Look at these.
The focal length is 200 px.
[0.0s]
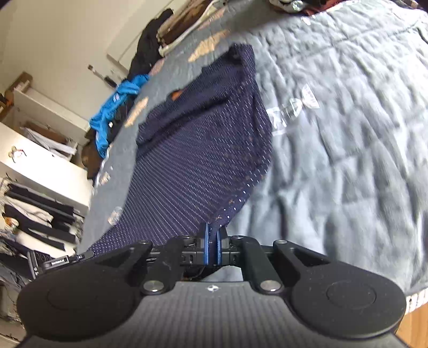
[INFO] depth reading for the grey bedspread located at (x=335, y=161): 189 millimeters.
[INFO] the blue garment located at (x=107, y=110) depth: 1181 millimeters.
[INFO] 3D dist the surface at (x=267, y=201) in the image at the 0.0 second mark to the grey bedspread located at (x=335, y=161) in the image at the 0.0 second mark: 92 millimeters.
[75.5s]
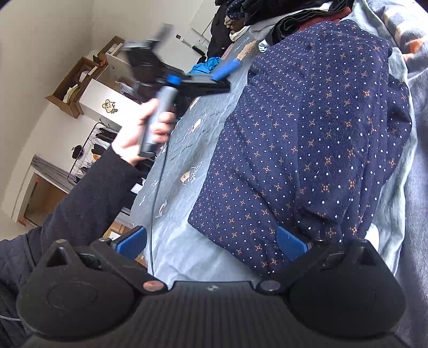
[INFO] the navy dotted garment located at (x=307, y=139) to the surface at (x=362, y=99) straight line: 50 millimeters.
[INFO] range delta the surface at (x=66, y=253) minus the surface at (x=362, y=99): -27 millimeters.
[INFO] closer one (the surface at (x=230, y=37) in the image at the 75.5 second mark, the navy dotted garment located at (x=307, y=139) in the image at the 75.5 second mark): The navy dotted garment located at (x=307, y=139) in the image at the 75.5 second mark.
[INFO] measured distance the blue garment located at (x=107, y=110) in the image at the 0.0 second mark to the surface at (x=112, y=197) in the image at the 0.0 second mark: 826 millimeters.
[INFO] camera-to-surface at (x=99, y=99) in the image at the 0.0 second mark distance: 2031 millimeters.
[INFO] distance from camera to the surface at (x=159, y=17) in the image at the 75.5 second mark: 1716 millimeters.
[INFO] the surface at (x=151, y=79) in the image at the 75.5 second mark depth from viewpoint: 243 millimeters.
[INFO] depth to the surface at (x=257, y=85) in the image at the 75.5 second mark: 230 millimeters.
